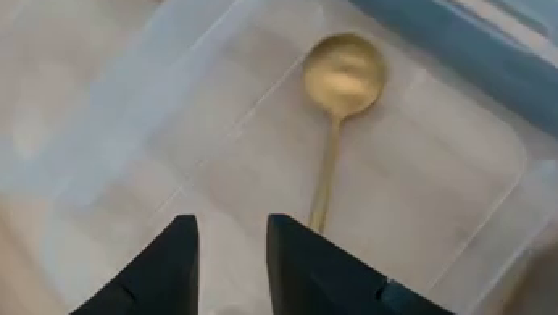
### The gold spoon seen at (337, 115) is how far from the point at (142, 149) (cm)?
10.2 cm

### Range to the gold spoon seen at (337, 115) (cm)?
26.5 cm

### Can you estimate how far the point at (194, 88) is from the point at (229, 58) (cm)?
2.5 cm

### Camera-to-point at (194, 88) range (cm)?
28.2 cm

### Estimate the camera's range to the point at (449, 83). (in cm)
27.7 cm

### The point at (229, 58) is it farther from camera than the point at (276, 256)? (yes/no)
Yes

